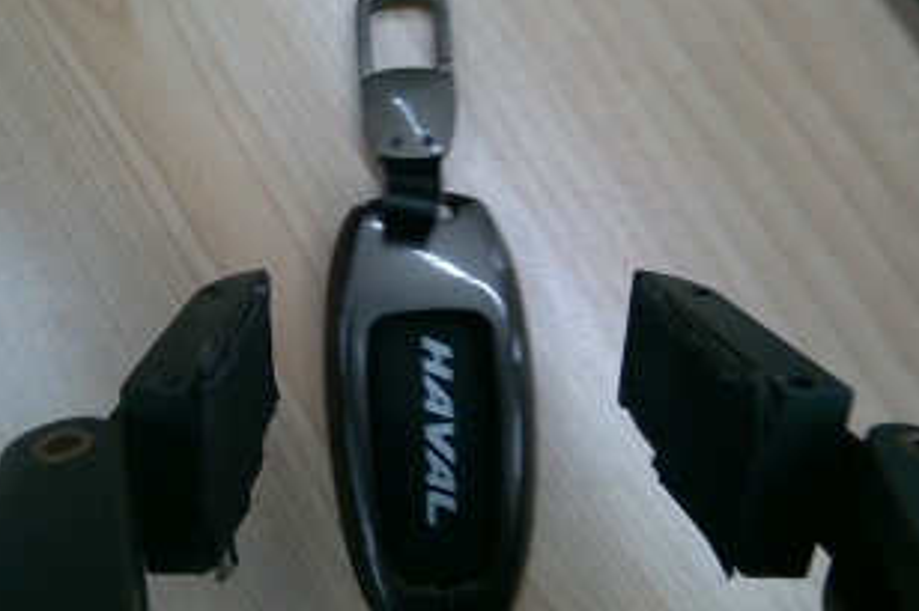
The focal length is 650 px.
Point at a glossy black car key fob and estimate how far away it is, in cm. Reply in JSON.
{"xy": [431, 412], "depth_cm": 13.0}
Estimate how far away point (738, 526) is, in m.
0.071
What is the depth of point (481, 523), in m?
0.130
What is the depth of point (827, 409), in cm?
6.6
